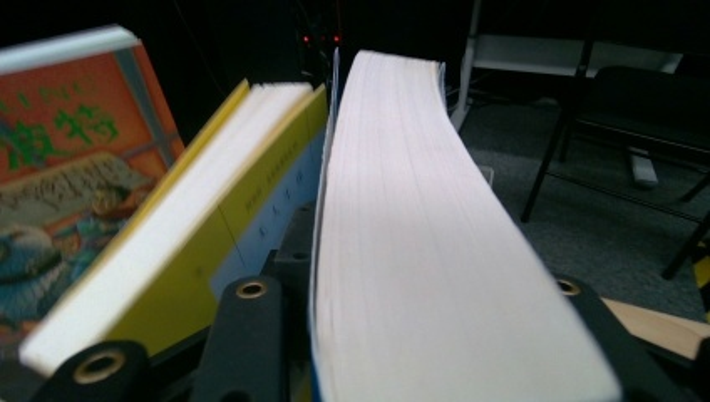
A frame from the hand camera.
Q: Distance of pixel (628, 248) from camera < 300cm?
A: Yes
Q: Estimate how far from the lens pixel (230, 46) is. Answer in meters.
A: 1.475m
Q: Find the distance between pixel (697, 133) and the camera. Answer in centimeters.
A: 90.0cm
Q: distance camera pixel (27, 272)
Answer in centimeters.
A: 21.3cm
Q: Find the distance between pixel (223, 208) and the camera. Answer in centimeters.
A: 11.3cm
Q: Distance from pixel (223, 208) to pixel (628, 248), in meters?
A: 1.404m
